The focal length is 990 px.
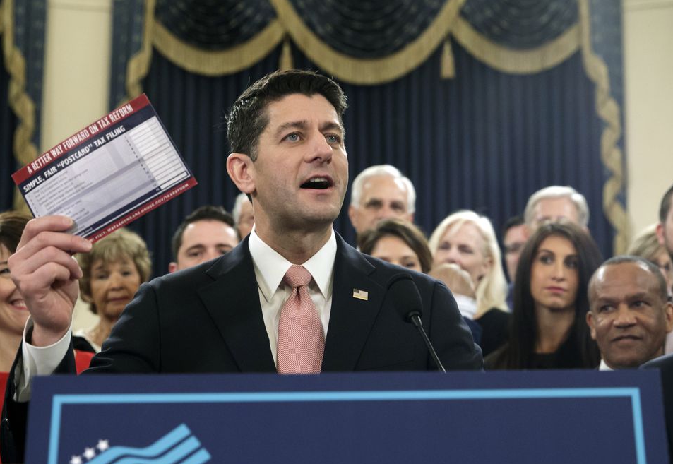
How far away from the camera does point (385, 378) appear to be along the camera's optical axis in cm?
117

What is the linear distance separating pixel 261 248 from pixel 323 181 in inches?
7.1

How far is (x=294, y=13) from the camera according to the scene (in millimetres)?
7829

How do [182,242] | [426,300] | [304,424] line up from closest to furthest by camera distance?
[304,424] → [426,300] → [182,242]

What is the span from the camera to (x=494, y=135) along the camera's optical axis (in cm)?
791

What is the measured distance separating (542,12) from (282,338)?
254 inches

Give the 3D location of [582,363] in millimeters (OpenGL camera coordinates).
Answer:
(804, -430, -3216)

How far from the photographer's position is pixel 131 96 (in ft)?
25.4

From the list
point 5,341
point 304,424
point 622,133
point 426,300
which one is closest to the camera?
point 304,424

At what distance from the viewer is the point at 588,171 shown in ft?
24.9

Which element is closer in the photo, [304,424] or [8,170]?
[304,424]

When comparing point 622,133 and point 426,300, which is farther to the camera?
point 622,133

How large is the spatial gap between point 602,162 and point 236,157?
5.89 m

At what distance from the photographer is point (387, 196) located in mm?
4308

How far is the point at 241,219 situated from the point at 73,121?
147 inches

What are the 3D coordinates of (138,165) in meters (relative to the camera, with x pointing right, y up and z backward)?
(-0.35, 0.12, -1.72)

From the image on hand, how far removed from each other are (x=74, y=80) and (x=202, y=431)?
22.7ft

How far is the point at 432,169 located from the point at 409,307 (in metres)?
6.39

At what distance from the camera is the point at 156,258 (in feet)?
25.1

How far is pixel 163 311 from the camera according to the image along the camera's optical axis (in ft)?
5.88

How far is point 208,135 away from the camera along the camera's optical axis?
7.98 meters

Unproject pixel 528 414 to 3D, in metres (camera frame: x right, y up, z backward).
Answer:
(0.23, -0.21, -1.15)
